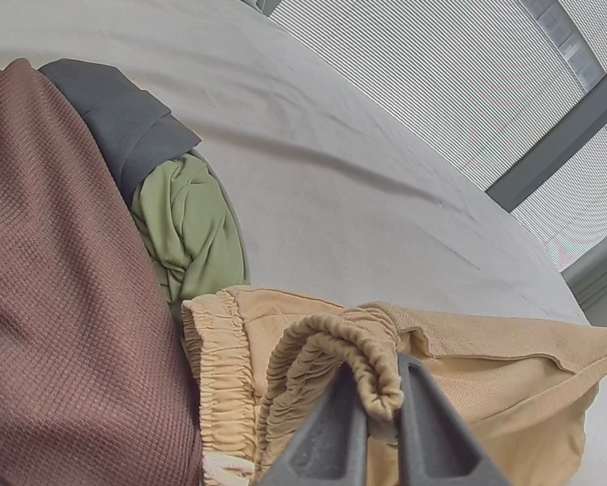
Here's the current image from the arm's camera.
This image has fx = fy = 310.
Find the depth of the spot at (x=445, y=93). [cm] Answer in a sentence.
The z-distance from the camera to the spot at (x=445, y=93) is 105.1 centimeters.
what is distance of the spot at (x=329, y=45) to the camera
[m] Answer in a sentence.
In camera coordinates, the spot at (x=329, y=45) has a depth of 0.992 meters.
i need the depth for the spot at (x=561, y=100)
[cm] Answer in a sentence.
The distance between the lens and the spot at (x=561, y=100) is 97.1 centimeters.
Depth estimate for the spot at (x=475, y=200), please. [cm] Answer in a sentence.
Relative to the camera, the spot at (x=475, y=200) sits at a depth of 97.5 centimeters.
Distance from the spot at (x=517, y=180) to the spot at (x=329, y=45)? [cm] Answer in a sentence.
The distance separating the spot at (x=329, y=45) and the spot at (x=517, y=180) is roughly 104.9 centimeters.
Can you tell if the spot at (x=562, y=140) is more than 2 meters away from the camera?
No
